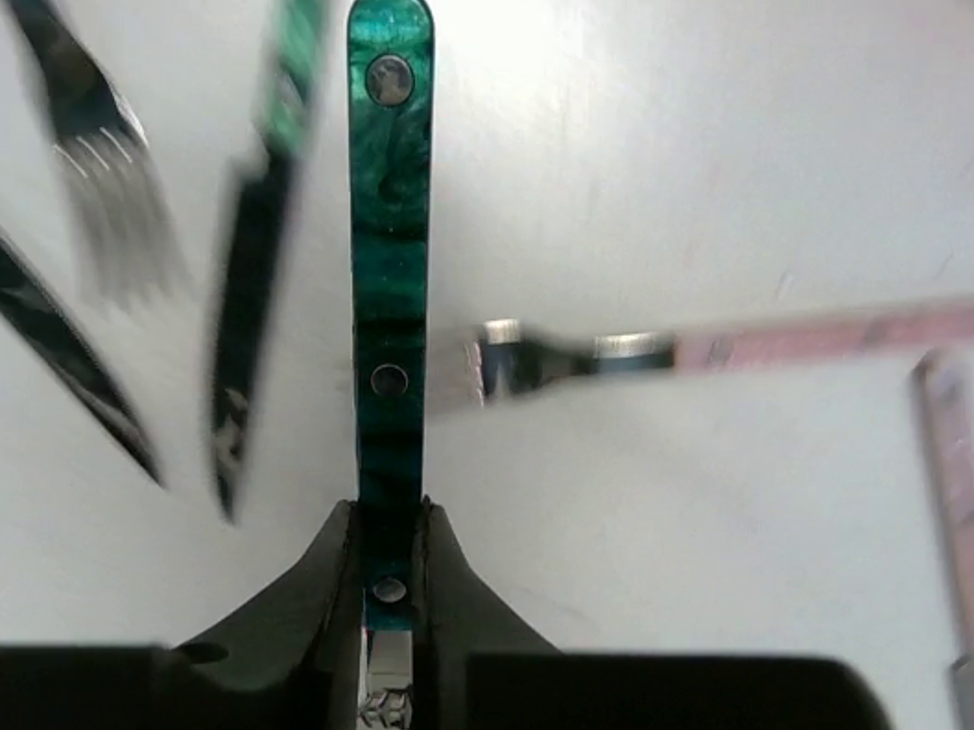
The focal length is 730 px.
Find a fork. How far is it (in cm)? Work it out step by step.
Location: (102, 150)
Opposite edges: (55, 147), (137, 120)
Apparent size = sqrt((137 - 55)^2 + (147 - 120)^2) = 86 px
Physical size ≈ 2.5 cm
Depth = focal length * physical size / apparent size = 730 * 2.5 / 86 = 21.2 cm
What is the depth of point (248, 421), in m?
0.229
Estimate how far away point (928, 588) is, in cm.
25.5
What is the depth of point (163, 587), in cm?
25.2
